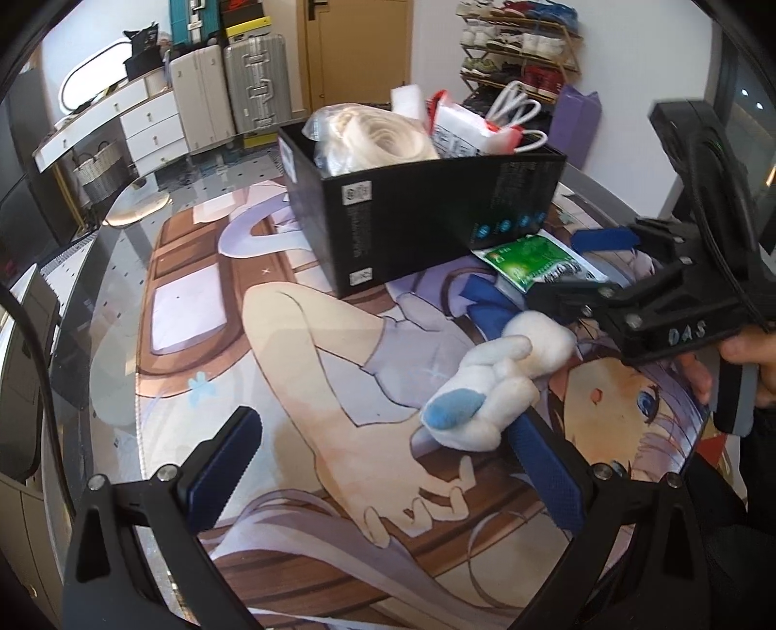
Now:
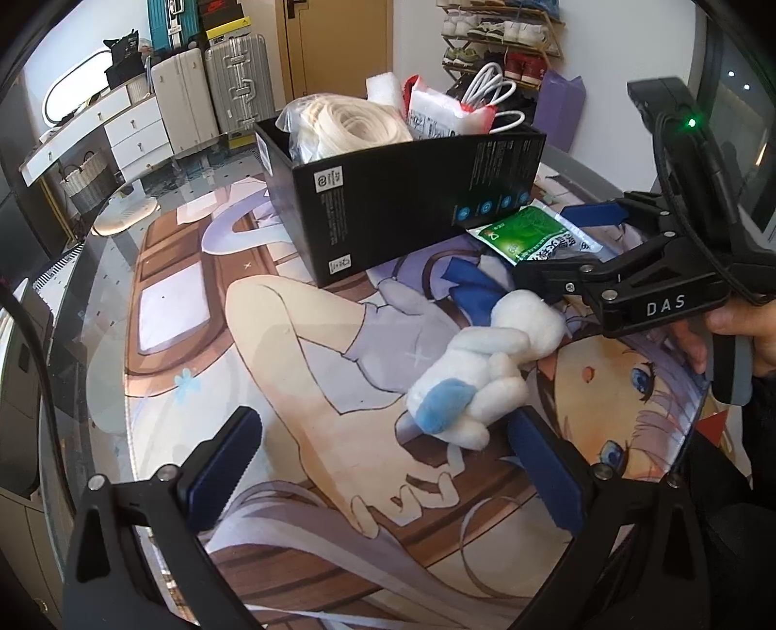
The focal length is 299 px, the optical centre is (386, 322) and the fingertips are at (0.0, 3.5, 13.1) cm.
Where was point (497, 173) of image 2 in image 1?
[518, 193]
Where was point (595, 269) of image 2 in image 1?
[615, 294]
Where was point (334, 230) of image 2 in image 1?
[358, 243]
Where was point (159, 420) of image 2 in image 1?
[170, 422]
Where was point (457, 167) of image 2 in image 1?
[479, 186]
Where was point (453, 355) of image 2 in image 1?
[466, 369]
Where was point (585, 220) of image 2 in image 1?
[601, 243]
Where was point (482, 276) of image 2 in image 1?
[499, 295]
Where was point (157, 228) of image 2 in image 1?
[173, 225]
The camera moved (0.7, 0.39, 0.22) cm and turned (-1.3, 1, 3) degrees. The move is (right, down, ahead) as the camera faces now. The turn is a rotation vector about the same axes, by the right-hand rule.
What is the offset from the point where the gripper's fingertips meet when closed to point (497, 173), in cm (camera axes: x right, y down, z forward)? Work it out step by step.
Match in image 1: (518, 193)
Lens distortion: too large to triangulate
Estimated depth ~ 16.5 cm
Right of the camera ~ 7.1 cm
Down from the camera ~ -9.6 cm
From the fingertips = (right, down, depth) - fingertips = (7.1, -9.6, 16.5) - (0.0, 3.5, 13.1) = (7.1, -13.1, 3.4) cm
Between the fingers? no
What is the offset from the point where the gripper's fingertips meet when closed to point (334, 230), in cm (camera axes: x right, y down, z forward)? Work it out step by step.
Match in image 1: (358, 243)
Lens distortion: too large to triangulate
Estimated depth ~ 14.0 cm
Right of the camera ~ -2.6 cm
Down from the camera ~ -4.5 cm
From the fingertips = (right, down, depth) - fingertips = (-2.6, -4.5, 14.0) - (0.0, 3.5, 13.1) = (-2.6, -8.0, 0.9) cm
Between the fingers? no
